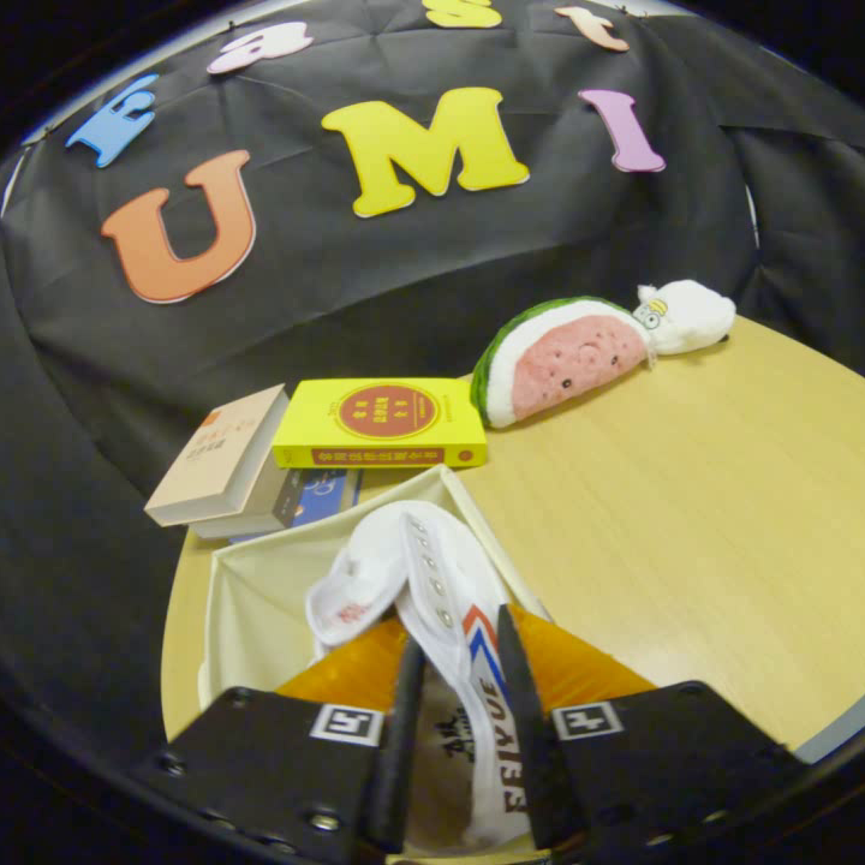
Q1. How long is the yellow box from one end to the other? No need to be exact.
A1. About 255 millimetres, I think.

